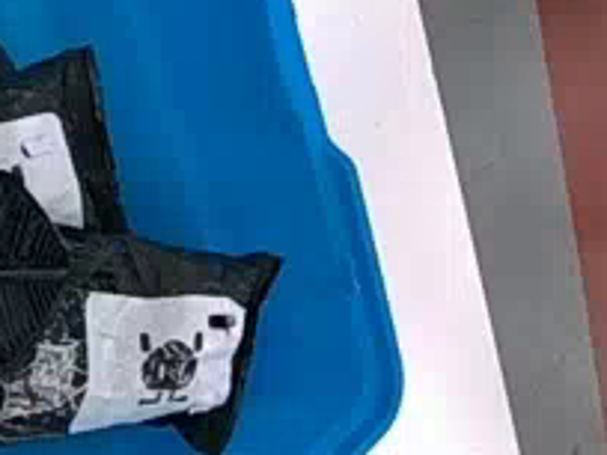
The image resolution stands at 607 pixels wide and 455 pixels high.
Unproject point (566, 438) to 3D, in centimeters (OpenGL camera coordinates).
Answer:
(98.2, -79.3, -240.2)

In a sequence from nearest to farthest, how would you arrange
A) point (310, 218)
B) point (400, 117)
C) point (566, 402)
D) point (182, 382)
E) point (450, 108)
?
point (182, 382), point (310, 218), point (400, 117), point (450, 108), point (566, 402)

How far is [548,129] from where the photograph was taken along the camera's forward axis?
2.271 metres

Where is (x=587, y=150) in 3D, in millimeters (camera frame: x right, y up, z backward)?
(1075, 289, -2526)

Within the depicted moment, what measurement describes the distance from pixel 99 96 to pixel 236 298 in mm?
93

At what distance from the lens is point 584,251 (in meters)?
2.507

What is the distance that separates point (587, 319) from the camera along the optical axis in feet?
8.322

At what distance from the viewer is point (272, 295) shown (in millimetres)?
284

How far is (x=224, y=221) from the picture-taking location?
0.936 feet

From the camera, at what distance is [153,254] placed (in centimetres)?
23.9

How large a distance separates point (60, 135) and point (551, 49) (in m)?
2.363

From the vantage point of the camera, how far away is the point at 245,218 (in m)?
0.280

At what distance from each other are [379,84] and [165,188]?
0.165 meters

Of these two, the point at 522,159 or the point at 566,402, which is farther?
the point at 566,402

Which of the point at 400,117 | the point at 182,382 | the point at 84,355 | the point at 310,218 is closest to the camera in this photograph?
the point at 84,355

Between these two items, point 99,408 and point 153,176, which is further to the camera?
point 153,176

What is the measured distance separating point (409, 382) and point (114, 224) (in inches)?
9.74

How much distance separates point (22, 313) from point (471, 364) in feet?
1.227

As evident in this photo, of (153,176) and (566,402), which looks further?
(566,402)

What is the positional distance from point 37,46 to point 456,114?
1717mm

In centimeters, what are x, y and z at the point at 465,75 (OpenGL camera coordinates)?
(45.7, 42.8, -188.9)

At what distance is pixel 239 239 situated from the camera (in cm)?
28.4

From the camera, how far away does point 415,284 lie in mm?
421
